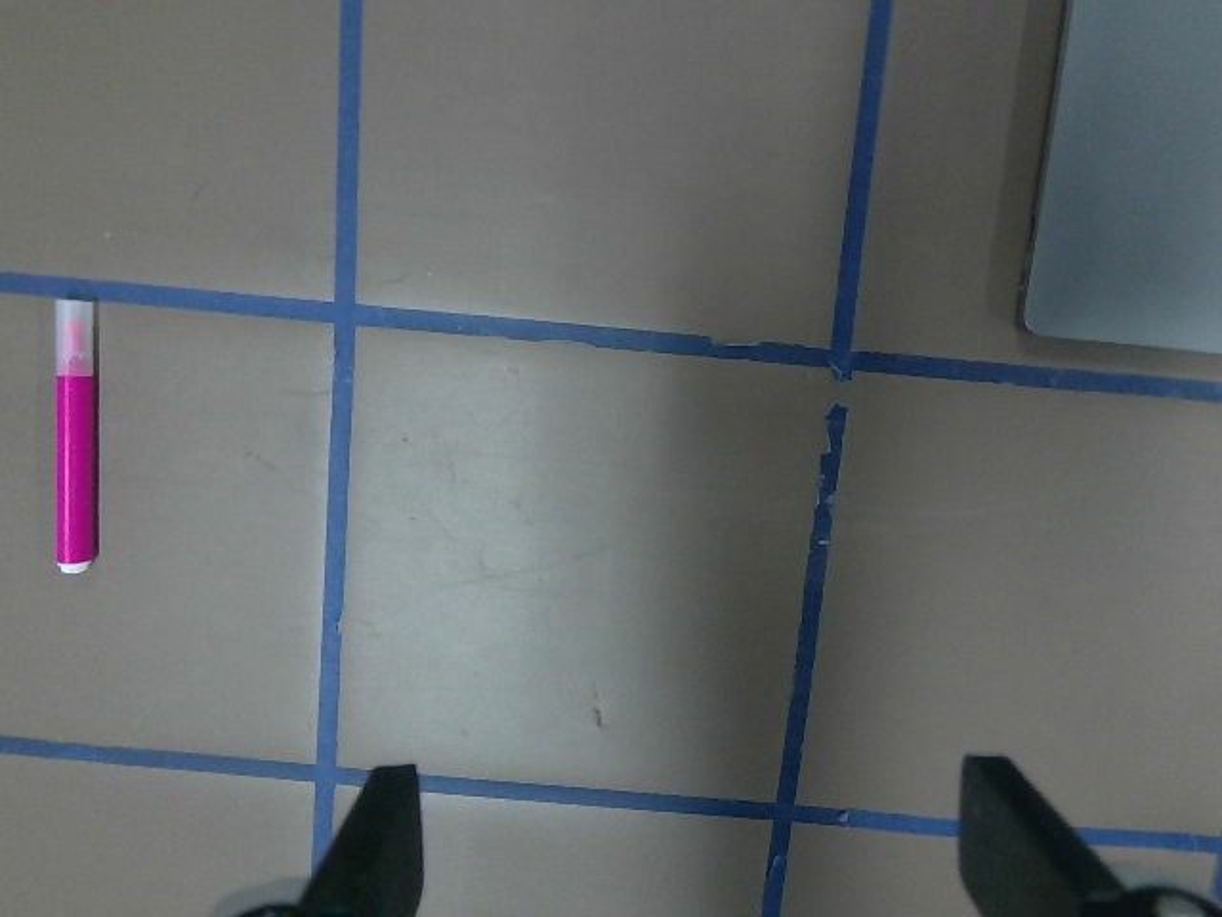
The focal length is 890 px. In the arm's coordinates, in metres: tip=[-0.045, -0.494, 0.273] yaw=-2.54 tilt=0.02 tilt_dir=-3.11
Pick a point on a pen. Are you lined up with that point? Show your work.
Pen: pixel (73, 316)
Spot straight below the gripper: (637, 508)
Gap right in the image ≈ -0.266 m
Gap up in the image ≈ 0.100 m
Image right, in the arm's axes = (cos(yaw), sin(yaw)) = (cos(-2.54), sin(-2.54)) = (-0.824, -0.566)
Image up, in the arm's axes = (-sin(yaw), cos(yaw)) = (0.566, -0.824)
Move = gap right * image right + gap up * image up = -0.266 * (-0.824, -0.566) + 0.100 * (0.566, -0.824) = (0.276, 0.068) m
Target = tip + move = (-0.045, -0.494) + (0.276, 0.068) = (0.231, -0.426) m
Length of the move = sqrt(0.276^2 + 0.068^2) = 0.284 m
Lined up (within 0.02 m)? 0.284 >= 0.02, so no
